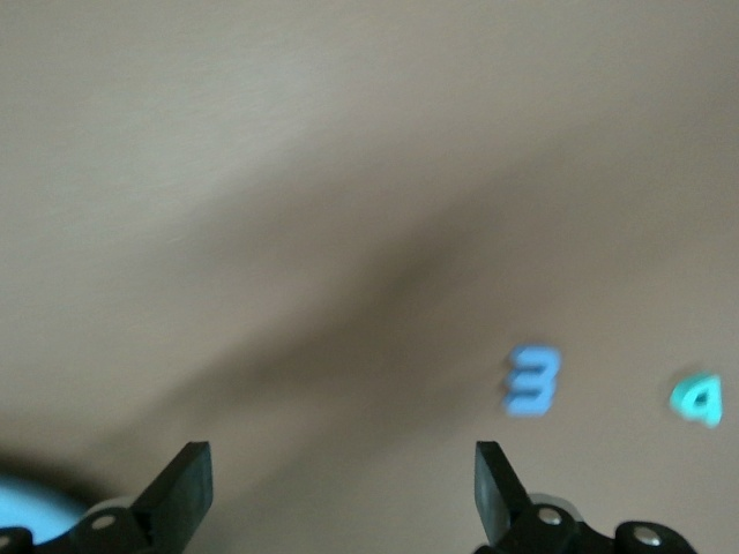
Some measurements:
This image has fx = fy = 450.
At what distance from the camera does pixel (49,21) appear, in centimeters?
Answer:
Roughly 17.3 cm from the viewpoint.
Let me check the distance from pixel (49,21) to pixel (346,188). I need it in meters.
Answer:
Just about 0.132 m.
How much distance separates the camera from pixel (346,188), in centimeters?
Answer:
It's roughly 20.5 cm from the lens.
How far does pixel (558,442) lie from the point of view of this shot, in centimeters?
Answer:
Looks like 25.5 cm.
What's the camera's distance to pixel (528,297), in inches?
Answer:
Its depth is about 9.1 in.
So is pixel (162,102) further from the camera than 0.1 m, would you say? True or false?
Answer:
true
